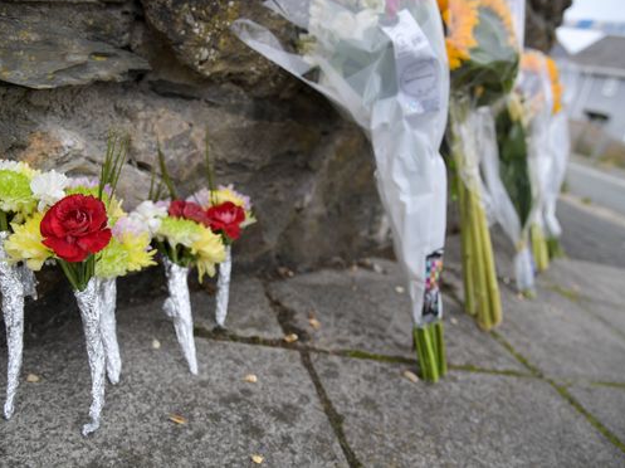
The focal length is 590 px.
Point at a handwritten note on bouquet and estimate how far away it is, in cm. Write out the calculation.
Pixel: (414, 66)
Endpoints: (401, 11), (425, 112)
Span in pixels = sqrt((425 - 401)**2 + (112 - 11)**2) = 104 px
Physical span ~ 12.5 cm
Depth = focal length * physical span / span in pixels = 590 * 12.5 / 104 = 70.9 cm
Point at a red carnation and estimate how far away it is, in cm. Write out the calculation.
Pixel: (76, 228)
Endpoints: (45, 245), (106, 210)
Span in pixels = sqrt((106 - 45)**2 + (245 - 210)**2) = 70 px
Physical span ~ 5.9 cm
Depth = focal length * physical span / span in pixels = 590 * 5.9 / 70 = 49.7 cm
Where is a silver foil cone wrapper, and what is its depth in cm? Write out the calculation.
Pixel: (11, 310)
Endpoints: (6, 232), (13, 414)
Span in pixels = sqrt((13 - 6)**2 + (414 - 232)**2) = 182 px
Physical span ~ 17.1 cm
Depth = focal length * physical span / span in pixels = 590 * 17.1 / 182 = 55.4 cm
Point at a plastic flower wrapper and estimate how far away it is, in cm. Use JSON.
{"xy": [387, 106], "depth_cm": 70.7}
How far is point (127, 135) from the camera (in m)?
0.695
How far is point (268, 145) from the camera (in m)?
0.841
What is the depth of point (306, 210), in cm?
93.4
